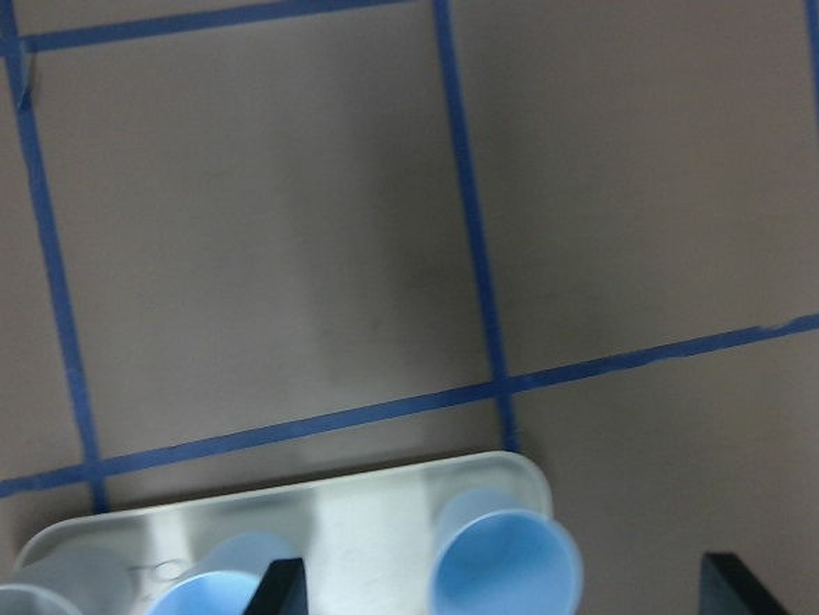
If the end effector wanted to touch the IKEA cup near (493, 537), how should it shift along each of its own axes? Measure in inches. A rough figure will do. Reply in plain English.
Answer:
The TCP reaches the IKEA cup near (493, 537) after a tool-frame translation of 1 inch right, 3 inches down and 8 inches forward.
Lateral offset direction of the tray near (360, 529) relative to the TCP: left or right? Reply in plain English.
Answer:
Relative to the end effector, the tray near (360, 529) falls on the left.
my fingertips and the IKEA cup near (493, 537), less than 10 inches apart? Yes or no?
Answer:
Yes.
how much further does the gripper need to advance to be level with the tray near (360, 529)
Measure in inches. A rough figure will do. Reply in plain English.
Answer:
Ignoring sideways offset, the tray near (360, 529) is ahead of the fingertips along the gripper's axis by 9 inches.
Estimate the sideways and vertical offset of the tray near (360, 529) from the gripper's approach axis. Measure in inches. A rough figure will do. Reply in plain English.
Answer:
The in-plane displacement from the gripper axis to the tray near (360, 529) amounts to 3 inches left and 3 inches down.
